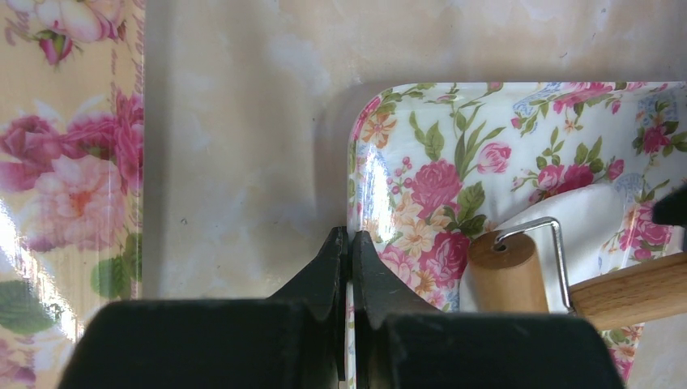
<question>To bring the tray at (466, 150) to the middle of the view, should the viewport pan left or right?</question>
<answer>right</answer>
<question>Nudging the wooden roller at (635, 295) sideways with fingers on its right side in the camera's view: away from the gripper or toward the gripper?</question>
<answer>toward the gripper</answer>
